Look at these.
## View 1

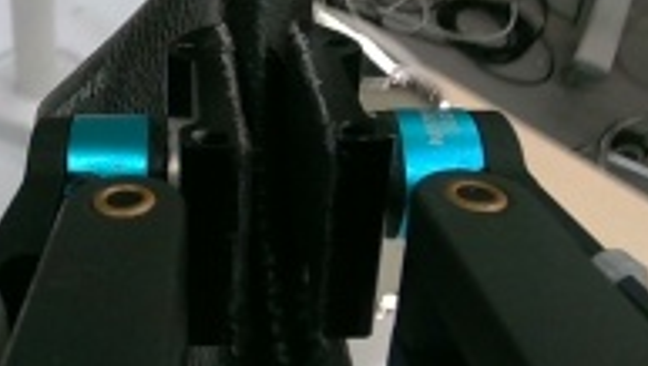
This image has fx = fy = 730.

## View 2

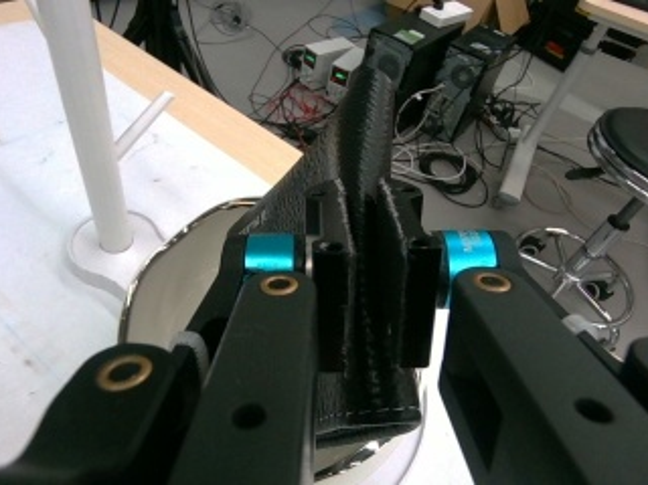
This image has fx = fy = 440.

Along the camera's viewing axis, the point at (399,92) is 141.1 centimetres out.
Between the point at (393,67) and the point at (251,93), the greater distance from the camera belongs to the point at (251,93).
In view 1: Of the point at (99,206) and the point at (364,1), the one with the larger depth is the point at (364,1).
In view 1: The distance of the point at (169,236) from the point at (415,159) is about 3.6 centimetres.
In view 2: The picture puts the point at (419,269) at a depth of 8.8 centimetres.
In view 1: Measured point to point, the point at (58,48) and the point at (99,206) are 30.9 centimetres apart.
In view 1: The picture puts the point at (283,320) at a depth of 10.6 centimetres.
